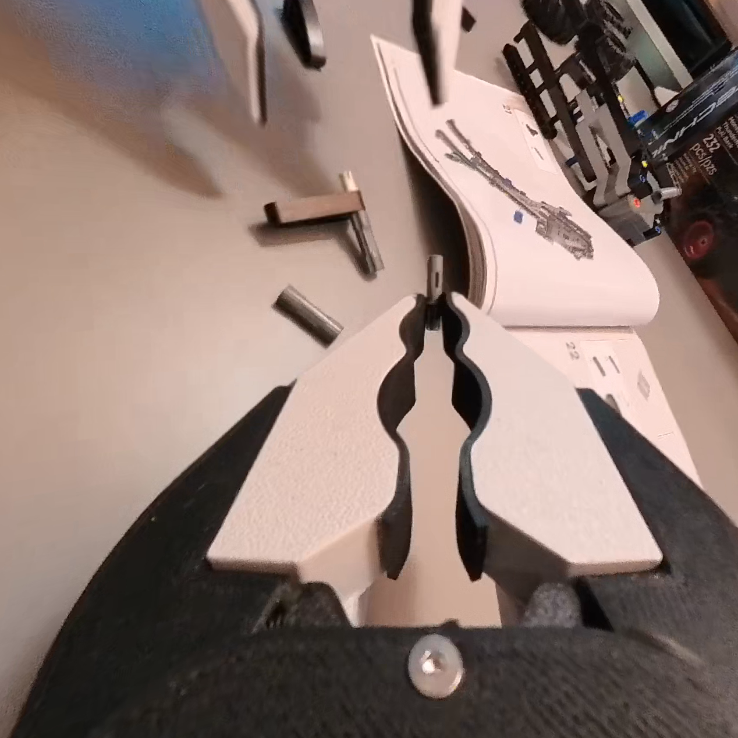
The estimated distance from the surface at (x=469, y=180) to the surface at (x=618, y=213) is 11.3 centimeters.
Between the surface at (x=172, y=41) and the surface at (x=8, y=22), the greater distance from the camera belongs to the surface at (x=172, y=41).
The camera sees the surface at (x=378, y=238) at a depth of 20.0 centimeters.
